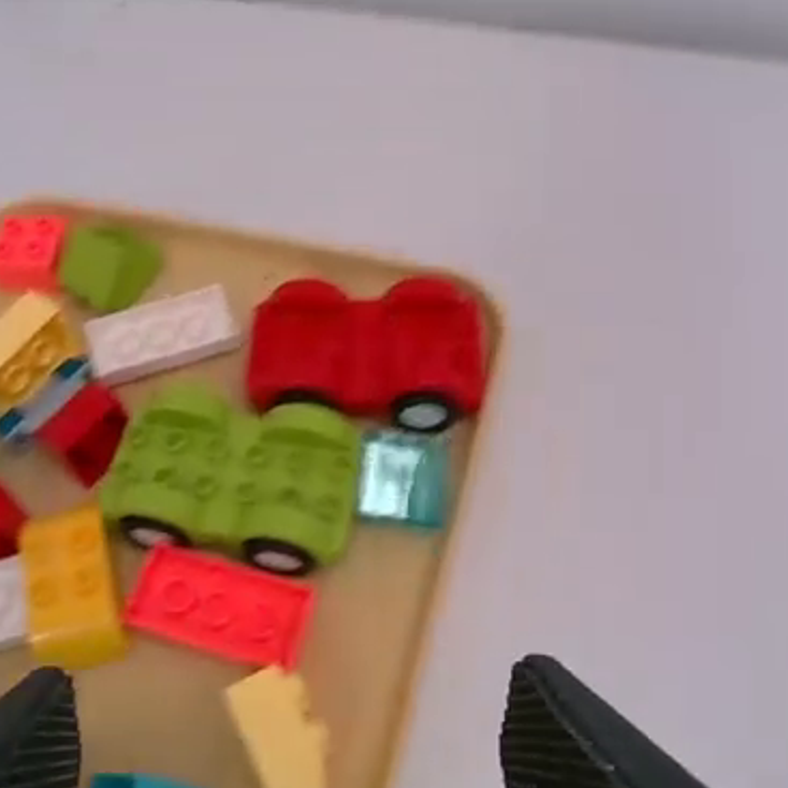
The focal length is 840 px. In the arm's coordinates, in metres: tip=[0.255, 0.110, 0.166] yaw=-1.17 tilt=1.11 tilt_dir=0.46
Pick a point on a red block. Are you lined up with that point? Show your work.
Red block: pixel (224, 604)
Going straight down, the gripper lands: below the picture
Error right in the picture ≈ -0.046 m
Error up in the picture ≈ 0.094 m
Picture right, in the arm's axes = (cos(yaw), sin(yaw)) = (cos(-1.17), sin(-1.17)) = (0.390, -0.921)
Picture up, in the arm's axes = (-sin(yaw), cos(yaw)) = (0.921, 0.390)
Move = error right * picture right + error up * picture up = -0.046 * (0.390, -0.921) + 0.094 * (0.921, 0.390) = (0.069, 0.079) m
Goal = tip + move = (0.255, 0.110) + (0.069, 0.079) = (0.324, 0.189) m
Length of the move = sqrt(0.069^2 + 0.079^2) = 0.105 m
Lined up (within 0.02 m)? 0.105 >= 0.02, so no
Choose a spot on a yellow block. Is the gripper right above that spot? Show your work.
Yellow block: pixel (71, 585)
Going straight down, the gripper lands: below the picture
Error right in the picture ≈ -0.100 m
Error up in the picture ≈ 0.101 m
Picture right, in the arm's axes = (cos(yaw), sin(yaw)) = (cos(-1.17), sin(-1.17)) = (0.390, -0.921)
Picture up, in the arm's axes = (-sin(yaw), cos(yaw)) = (0.921, 0.390)
Move = error right * picture right + error up * picture up = -0.100 * (0.390, -0.921) + 0.101 * (0.921, 0.390) = (0.054, 0.131) m
Goal = tip + move = (0.255, 0.110) + (0.054, 0.131) = (0.309, 0.241) m
Length of the move = sqrt(0.054^2 + 0.131^2) = 0.142 m
Lined up (within 0.02 m)? 0.142 >= 0.02, so no
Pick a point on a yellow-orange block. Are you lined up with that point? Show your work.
Yellow-orange block: pixel (22, 346)
Going straight down, the gripper lands: below the picture
Error right in the picture ≈ -0.133 m
Error up in the picture ≈ 0.205 m
Picture right, in the arm's axes = (cos(yaw), sin(yaw)) = (cos(-1.17), sin(-1.17)) = (0.390, -0.921)
Picture up, in the arm's axes = (-sin(yaw), cos(yaw)) = (0.921, 0.390)
Move = error right * picture right + error up * picture up = -0.133 * (0.390, -0.921) + 0.205 * (0.921, 0.390) = (0.137, 0.202) m
Goal = tip + move = (0.255, 0.110) + (0.137, 0.202) = (0.392, 0.312) m
Length of the move = sqrt(0.137^2 + 0.202^2) = 0.244 m
Lined up (within 0.02 m)? 0.244 >= 0.02, so no
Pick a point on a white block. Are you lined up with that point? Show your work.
White block: pixel (166, 336)
Going straight down, the gripper lands: below the picture
Error right in the picture ≈ -0.075 m
Error up in the picture ≈ 0.217 m
Picture right, in the arm's axes = (cos(yaw), sin(yaw)) = (cos(-1.17), sin(-1.17)) = (0.390, -0.921)
Picture up, in the arm's axes = (-sin(yaw), cos(yaw)) = (0.921, 0.390)
Move = error right * picture right + error up * picture up = -0.075 * (0.390, -0.921) + 0.217 * (0.921, 0.390) = (0.171, 0.154) m
Goal = tip + move = (0.255, 0.110) + (0.171, 0.154) = (0.426, 0.264) m
Length of the move = sqrt(0.171^2 + 0.154^2) = 0.230 m
Lined up (within 0.02 m)? 0.230 >= 0.02, so no
